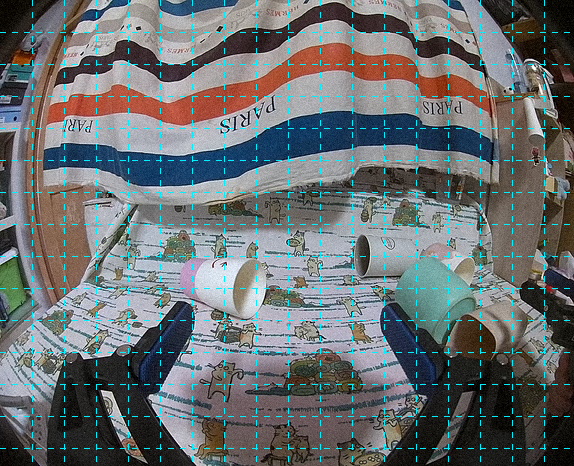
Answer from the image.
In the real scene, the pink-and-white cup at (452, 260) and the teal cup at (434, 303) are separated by 14.7 centimeters, point to point.
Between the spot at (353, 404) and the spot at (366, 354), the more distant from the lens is the spot at (366, 354).
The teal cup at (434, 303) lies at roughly 19.8 centimeters from the camera.
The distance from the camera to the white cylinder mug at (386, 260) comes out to 36.4 centimeters.
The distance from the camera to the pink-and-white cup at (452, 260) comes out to 28.8 centimeters.
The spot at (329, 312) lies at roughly 29.5 centimeters from the camera.
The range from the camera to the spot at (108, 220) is 41.3 centimeters.
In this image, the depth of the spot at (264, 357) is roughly 21.2 centimeters.
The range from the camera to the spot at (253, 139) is 34.3 centimeters.
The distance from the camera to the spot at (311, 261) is 43.7 centimeters.
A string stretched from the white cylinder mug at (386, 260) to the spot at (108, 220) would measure 62.3 centimeters.
